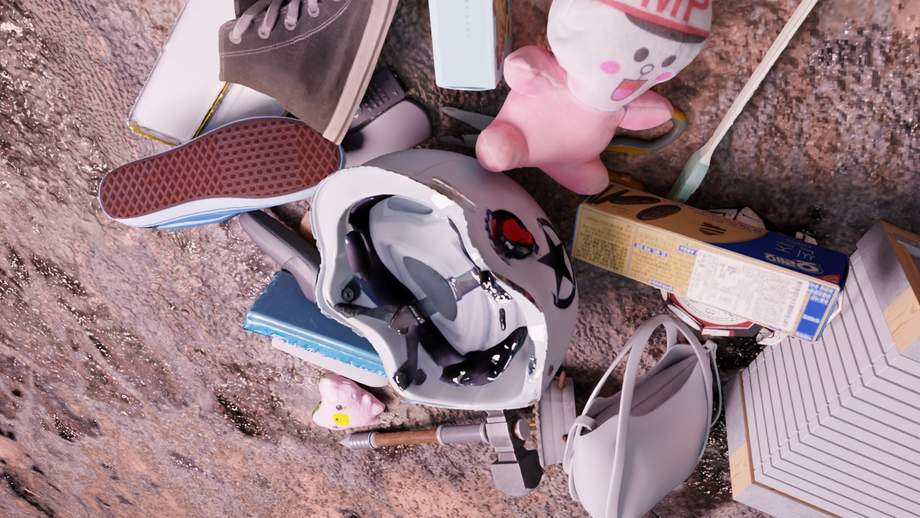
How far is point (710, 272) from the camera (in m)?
0.516
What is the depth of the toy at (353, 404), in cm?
87.1
